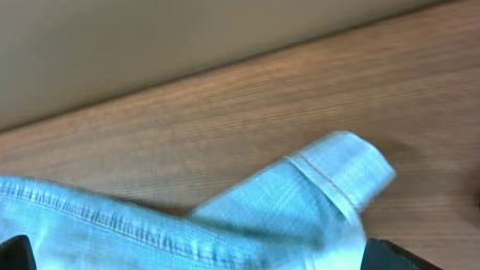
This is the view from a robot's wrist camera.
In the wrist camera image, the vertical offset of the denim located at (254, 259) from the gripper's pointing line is 8 cm down.
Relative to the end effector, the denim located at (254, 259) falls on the right.
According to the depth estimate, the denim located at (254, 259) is 19 cm from the camera.
